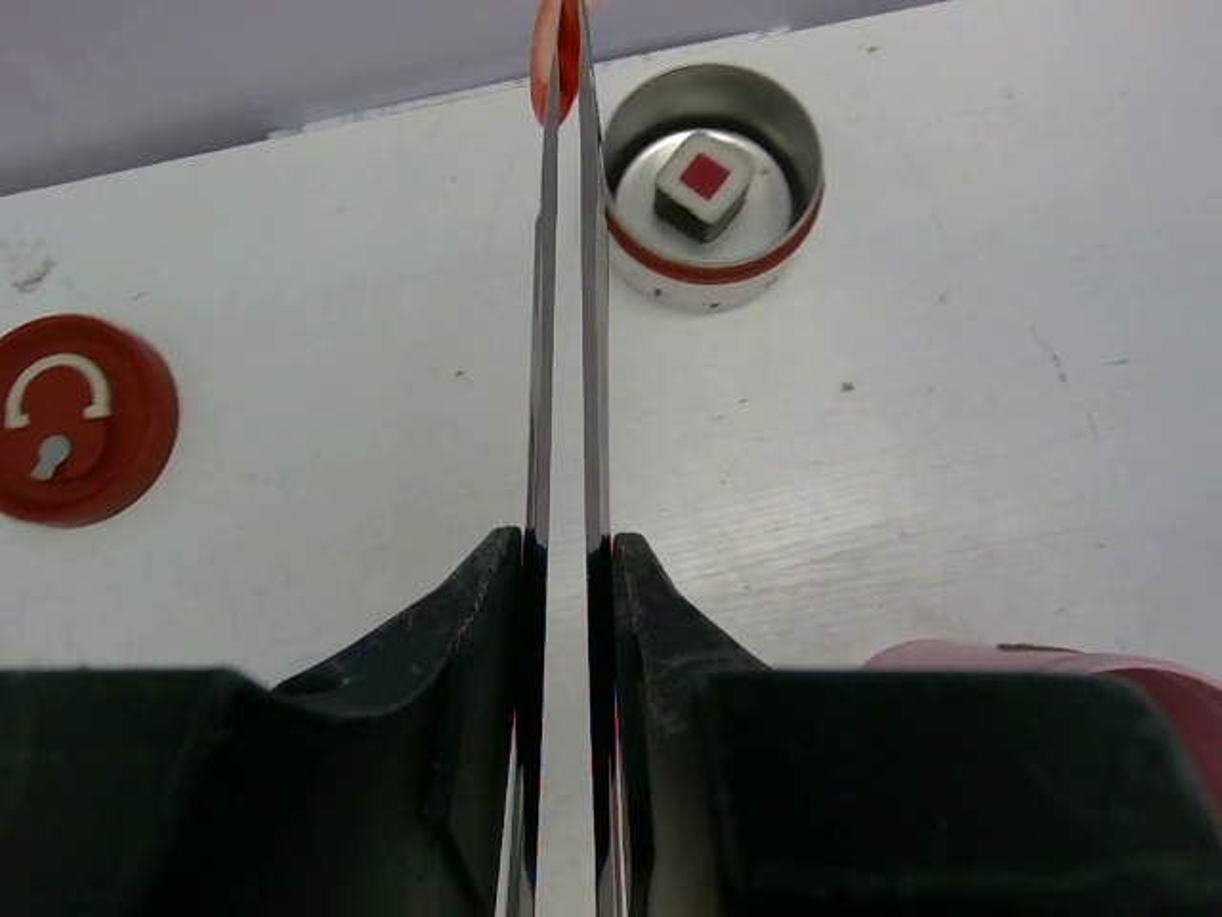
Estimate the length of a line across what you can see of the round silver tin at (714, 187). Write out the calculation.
True span ≈ 12.3 cm
Endpoints: (707, 63), (722, 305)
Span in the image = √((722 - 707)² + (305 - 63)²) = 242 px
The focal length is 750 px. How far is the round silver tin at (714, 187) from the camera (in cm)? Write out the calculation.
Depth = focal length × true span / span in the image = 750 × 12.3 / 242 = 38.1 cm
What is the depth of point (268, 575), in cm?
39.5
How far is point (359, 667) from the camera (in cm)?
8.2
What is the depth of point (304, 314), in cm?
42.3
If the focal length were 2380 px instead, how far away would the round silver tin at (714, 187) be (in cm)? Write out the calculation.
Depth = focal length × true span / span in the image = 2380 × 12.3 / 242 = 121.0 cm
